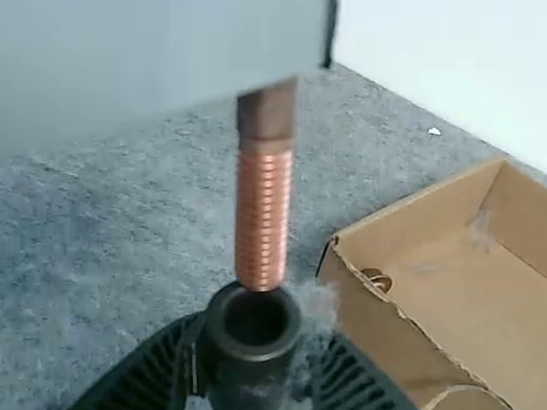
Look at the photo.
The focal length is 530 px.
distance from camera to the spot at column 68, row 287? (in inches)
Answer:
~10 inches
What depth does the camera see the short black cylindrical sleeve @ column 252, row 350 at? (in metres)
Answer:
~0.10 metres
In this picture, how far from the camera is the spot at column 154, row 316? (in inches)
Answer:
~10 inches
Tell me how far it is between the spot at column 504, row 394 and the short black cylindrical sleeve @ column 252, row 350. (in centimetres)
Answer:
~20 centimetres
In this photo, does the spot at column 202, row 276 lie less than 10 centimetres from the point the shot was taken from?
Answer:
No
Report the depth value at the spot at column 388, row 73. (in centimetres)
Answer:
~49 centimetres
